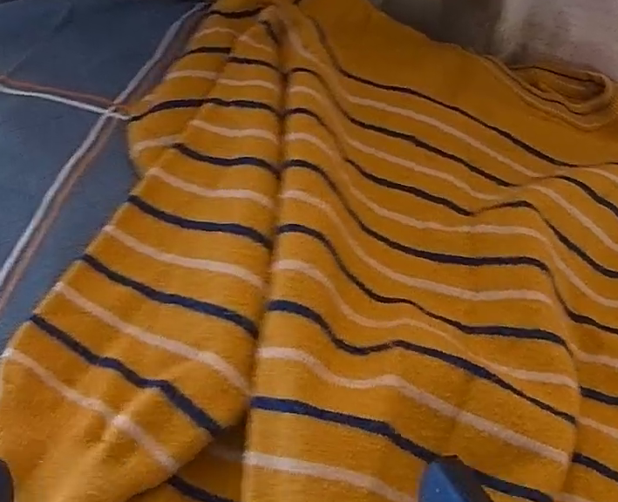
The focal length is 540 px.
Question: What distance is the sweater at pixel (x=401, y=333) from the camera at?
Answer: approx. 0.240 metres

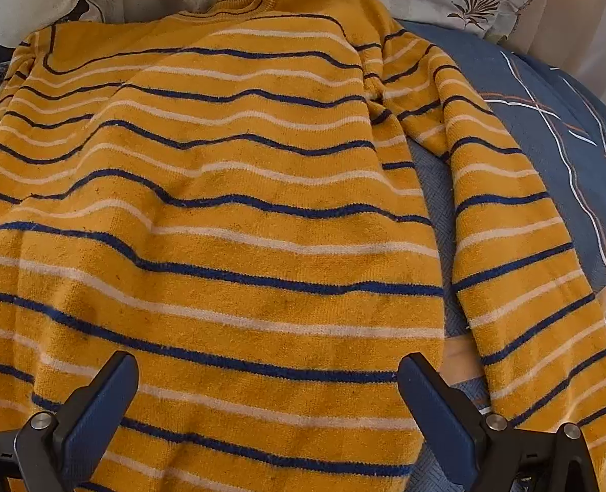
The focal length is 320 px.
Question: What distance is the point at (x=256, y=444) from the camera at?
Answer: approx. 0.118 metres

